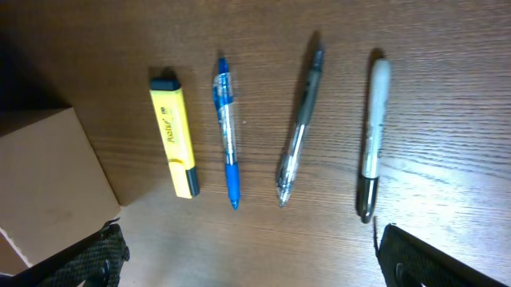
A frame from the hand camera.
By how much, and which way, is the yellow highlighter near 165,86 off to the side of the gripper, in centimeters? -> left 7.0 cm
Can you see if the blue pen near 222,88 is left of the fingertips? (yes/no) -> yes
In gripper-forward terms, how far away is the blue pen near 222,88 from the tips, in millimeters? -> 124 mm
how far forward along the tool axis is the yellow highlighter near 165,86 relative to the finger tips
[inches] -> 5.2 in
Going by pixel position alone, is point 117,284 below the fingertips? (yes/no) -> yes
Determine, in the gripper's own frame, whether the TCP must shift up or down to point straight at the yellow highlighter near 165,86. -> up
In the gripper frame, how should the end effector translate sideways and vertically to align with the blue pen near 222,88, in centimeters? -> left 2.4 cm / up 2.7 cm
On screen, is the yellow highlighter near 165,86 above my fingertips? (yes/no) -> yes
